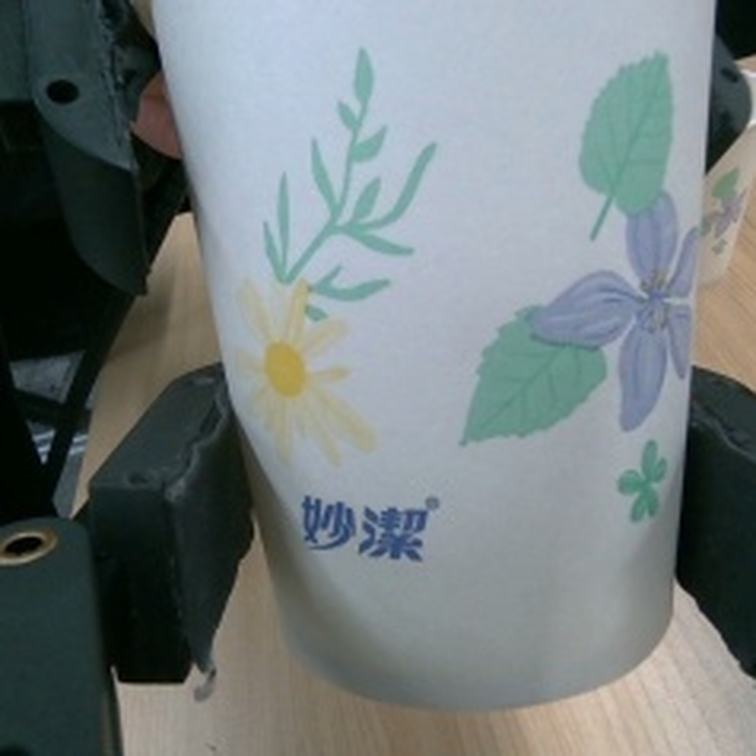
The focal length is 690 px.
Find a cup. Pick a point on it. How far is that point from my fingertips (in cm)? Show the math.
Where the fingertips would meet: at (447, 414), depth ≈ 11.2 cm
Cup: at (436, 312), depth ≈ 6.0 cm
Ahead = object depth - fingertip depth = 6.0 - 11.2 = -5.2 cm
Right of the fingertips ≈ -0.5 cm
Down from the fingertips ≈ -1.2 cm
Total distance = sqrt(ahead^2 + right^2 + down^2) = sqrt((-5.2)^2 + (-0.5)^2 + (-1.2)^2) = 5.4 cm
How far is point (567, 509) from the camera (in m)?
0.067
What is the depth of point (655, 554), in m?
0.075
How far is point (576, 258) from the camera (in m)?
0.060
